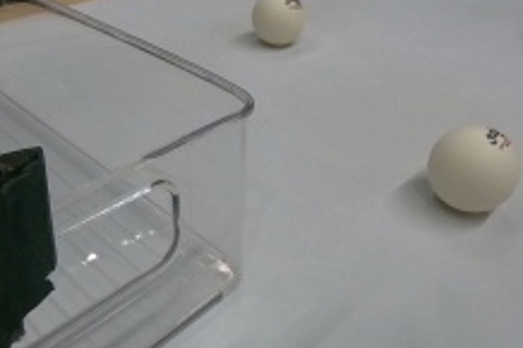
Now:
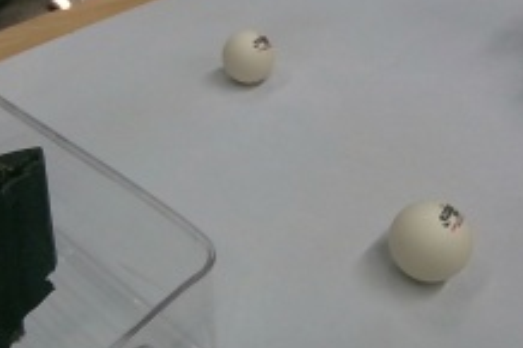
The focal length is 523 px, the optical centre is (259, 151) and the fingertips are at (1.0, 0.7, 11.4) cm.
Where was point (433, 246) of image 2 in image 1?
[479, 166]
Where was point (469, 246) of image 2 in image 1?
[517, 170]
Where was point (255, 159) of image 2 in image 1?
[284, 105]
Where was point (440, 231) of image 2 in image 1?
[487, 149]
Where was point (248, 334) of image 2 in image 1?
[274, 251]
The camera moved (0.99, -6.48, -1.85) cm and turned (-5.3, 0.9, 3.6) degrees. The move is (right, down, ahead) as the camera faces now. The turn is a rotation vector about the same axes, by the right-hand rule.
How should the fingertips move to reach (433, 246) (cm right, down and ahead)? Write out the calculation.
In image 1: (479, 166)
Lens distortion: small
Corrected for the turn = (479, 166) rotated by (5.3, -0.9, -3.6) degrees = (469, 104)
Shift in y = 104 - 246 = -142 px
Pixels from centre = 104 - 151 = -47 px
Depth = (focal length * move down - pixels from centre * move ahead) / shift = (523 * (-6.48) - (-47) * (-1.85)) / (-142) = (-3389.04 - 86.95) / (-142) = -3475.99 / (-142) = 24.5 cm
Right of the camera = (x - centre x) * depth / focal length = (433 - 259) * 24.5 / 523 = 8.2 cm
Down from the camera = (y - centre y) * depth / focal length = (246 - 151) * 24.5 / 523 = 4.5 cm
From the fingertips = (right, down, depth) - fingertips = (8.2, 4.5, 24.5) - (1.0, 0.7, 11.4) = (7.2, 3.8, 13.1) cm
Is that point where the fingertips would close? no
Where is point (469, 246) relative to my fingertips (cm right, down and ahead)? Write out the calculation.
In image 1: (517, 170)
Lens distortion: small
Corrected for the turn = (517, 170) rotated by (5.3, -0.9, -3.6) degrees = (507, 106)
Shift in y = 106 - 246 = -140 px
Pixels from centre = 106 - 151 = -45 px
Depth = (focal length * move down - pixels from centre * move ahead) / shift = (523 * (-6.48) - (-45) * (-1.85)) / (-140) = (-3389.04 - 83.25) / (-140) = -3472.29 / (-140) = 24.8 cm
Right of the camera = (x - centre x) * depth / focal length = (469 - 259) * 24.8 / 523 = 10.0 cm
Down from the camera = (y - centre y) * depth / focal length = (246 - 151) * 24.8 / 523 = 4.5 cm
From the fingertips = (right, down, depth) - fingertips = (10.0, 4.5, 24.8) - (1.0, 0.7, 11.4) = (9.0, 3.8, 13.4) cm
Is that point where the fingertips would close? no
